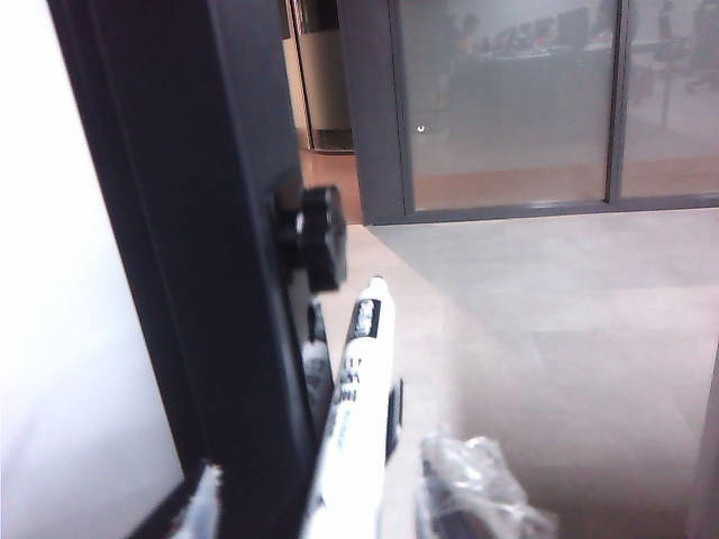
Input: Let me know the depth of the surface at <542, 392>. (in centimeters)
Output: About 152.9 cm.
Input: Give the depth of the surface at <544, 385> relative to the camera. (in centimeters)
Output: About 155.4 cm.
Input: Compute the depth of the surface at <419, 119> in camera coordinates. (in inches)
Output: About 109.1 in.
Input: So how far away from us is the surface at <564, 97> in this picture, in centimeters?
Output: About 264.4 cm.
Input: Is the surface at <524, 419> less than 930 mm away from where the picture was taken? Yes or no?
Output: No.
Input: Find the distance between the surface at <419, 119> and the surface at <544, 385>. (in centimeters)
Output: About 170.0 cm.
